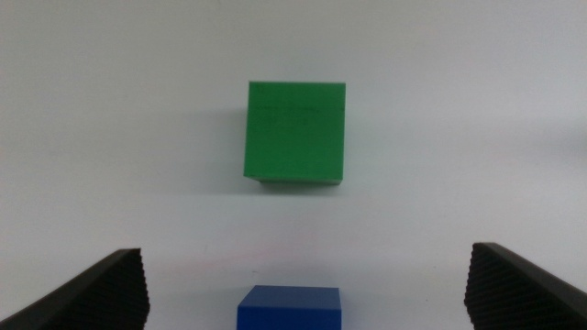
Query: Based on the photo, is the green cube at (296,133) narrow enough to grip with fingers that open to 4 inches?
A) Yes
B) No
Result: A
Query: To get the green cube at (296,133) onto the blue cube at (289,308), is the required image direction down or up?
A) down
B) up
Result: A
